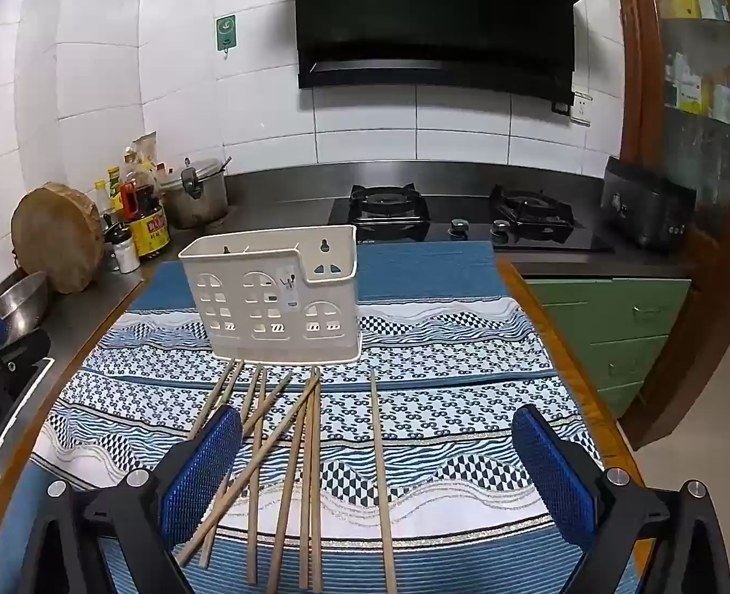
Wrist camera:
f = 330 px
- So which is further, point x=375, y=260 or point x=372, y=488?
- point x=375, y=260
- depth from camera for point x=403, y=123
Report lengths in cm.
- 98.0 centimetres
- what depth is point x=646, y=246 at
Report lengths in cm.
- 70.2 centimetres
- Compute the depth of point x=433, y=283 in camera coordinates. Report lengths in cm.
- 52.2 centimetres
- Can you tell me which is farther away, point x=625, y=158 or point x=247, y=516?
- point x=625, y=158
- What is the distance between point x=372, y=488 and point x=433, y=283, measured point to point, in cm?
- 34.4 centimetres
